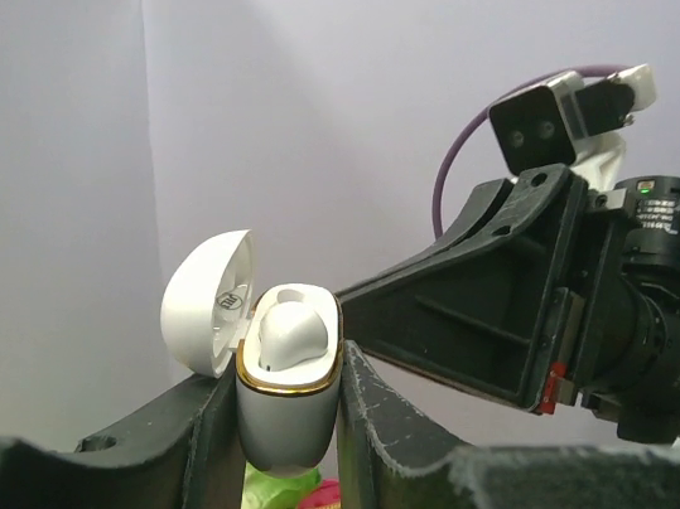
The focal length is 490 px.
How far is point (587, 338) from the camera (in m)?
0.190
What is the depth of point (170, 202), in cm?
93.5
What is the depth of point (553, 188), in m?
0.197
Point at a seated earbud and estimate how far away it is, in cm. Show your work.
Pixel: (292, 326)
Edge pixels: (260, 336), (327, 336)
Apparent span = 327 - 260 = 67 px
Physical span ≈ 1.5 cm
Distance = focal length · physical span / apparent span = 490 · 1.5 / 67 = 11.0 cm
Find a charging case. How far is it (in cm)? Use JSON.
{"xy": [210, 320], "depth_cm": 9.8}
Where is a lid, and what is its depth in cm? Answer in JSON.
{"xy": [207, 295], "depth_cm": 10.0}
